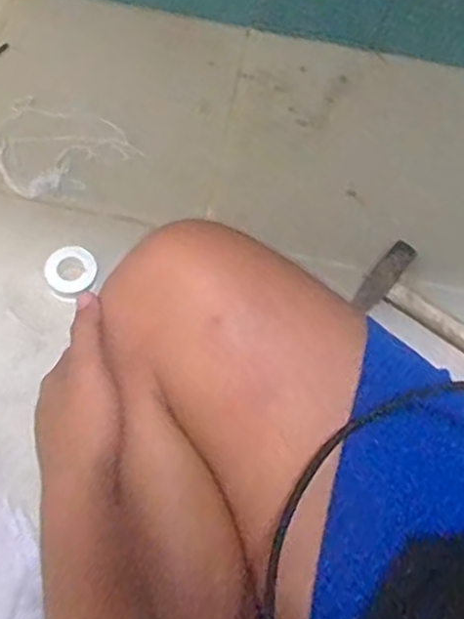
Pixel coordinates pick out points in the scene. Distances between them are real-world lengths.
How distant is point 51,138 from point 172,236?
1.021ft

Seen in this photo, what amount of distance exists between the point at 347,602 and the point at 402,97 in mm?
571

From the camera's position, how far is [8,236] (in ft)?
2.331

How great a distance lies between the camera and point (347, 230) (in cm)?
75.2

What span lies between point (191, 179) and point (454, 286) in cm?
28.9

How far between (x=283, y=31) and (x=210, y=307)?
49.8cm

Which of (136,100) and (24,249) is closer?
(24,249)

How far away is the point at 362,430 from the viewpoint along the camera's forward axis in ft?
1.642

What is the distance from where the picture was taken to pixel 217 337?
0.496 meters

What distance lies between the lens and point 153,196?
2.460ft

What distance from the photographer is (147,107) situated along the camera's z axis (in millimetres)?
795

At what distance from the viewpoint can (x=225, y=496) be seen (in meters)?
0.498

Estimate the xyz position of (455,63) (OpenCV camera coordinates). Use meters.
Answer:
(0.274, -0.300, 0.855)

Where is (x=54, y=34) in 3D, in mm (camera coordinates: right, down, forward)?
(-219, -336, 822)

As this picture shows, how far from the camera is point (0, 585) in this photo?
1.900ft

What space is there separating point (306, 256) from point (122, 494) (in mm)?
348

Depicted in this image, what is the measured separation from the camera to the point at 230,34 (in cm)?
85.2

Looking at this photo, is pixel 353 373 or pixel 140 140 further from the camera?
pixel 140 140

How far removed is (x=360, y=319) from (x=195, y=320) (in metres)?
0.126

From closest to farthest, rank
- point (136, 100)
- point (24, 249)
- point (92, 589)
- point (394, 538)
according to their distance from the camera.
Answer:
point (92, 589), point (394, 538), point (24, 249), point (136, 100)

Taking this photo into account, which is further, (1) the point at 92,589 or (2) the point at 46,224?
(2) the point at 46,224

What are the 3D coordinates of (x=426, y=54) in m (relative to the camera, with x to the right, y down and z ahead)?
(0.239, -0.311, 0.849)

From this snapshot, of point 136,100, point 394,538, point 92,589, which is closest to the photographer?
point 92,589
